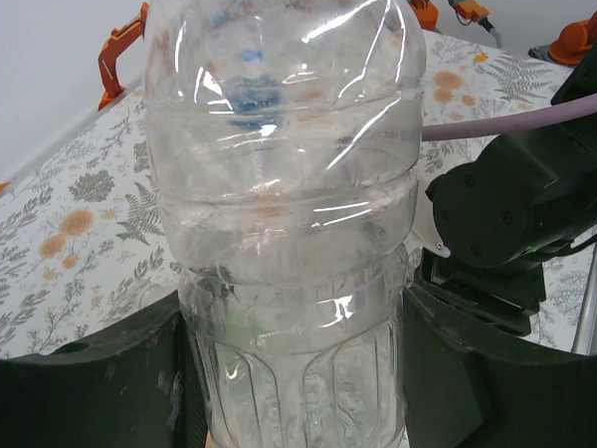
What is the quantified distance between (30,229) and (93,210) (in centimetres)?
8.0

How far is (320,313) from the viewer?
0.103m

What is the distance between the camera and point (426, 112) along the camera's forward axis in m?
0.586

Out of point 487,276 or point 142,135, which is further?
point 142,135

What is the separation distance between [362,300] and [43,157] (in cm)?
63.7

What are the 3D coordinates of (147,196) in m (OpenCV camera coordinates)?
(-0.202, -0.037, 0.524)

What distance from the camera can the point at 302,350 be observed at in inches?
3.96

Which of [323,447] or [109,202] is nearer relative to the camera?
[323,447]

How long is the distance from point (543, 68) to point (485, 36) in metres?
0.148

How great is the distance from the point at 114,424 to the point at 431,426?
2.76 inches

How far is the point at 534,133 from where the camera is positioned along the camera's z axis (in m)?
0.189

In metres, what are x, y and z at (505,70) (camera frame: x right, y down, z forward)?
(0.341, -0.252, 0.633)

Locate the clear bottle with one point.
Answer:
(287, 215)

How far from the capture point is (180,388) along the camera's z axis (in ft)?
0.331

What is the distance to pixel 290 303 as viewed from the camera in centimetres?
9.9

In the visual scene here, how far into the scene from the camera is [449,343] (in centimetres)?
7.9

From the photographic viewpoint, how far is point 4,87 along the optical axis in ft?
1.723

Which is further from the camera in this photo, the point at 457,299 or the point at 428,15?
the point at 428,15
